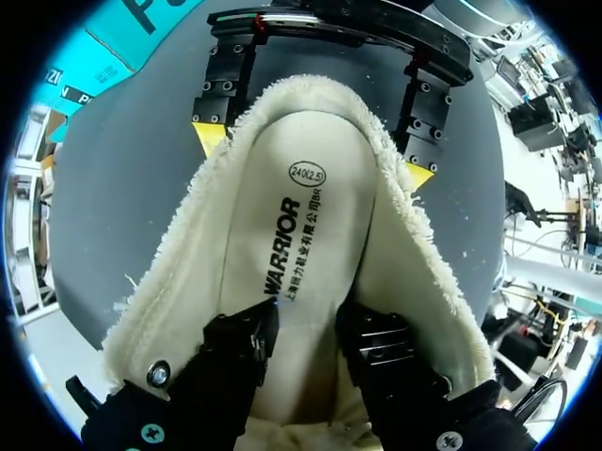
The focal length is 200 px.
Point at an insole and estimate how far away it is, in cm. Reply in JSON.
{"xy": [302, 215], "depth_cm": 9.7}
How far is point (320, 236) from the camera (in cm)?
9.7
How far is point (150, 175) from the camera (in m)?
0.115
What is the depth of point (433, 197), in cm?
11.6
